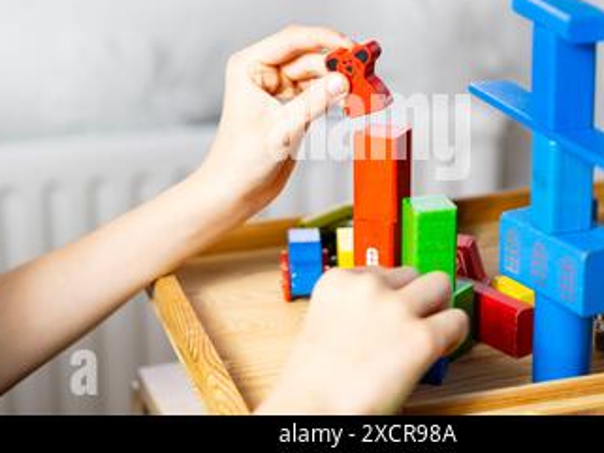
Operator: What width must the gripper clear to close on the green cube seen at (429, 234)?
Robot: 3.3 cm
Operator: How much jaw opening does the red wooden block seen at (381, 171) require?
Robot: 3.4 cm
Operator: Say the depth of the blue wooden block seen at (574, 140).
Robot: 101.5 cm
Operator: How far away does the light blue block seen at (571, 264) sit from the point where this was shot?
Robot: 101.5 cm
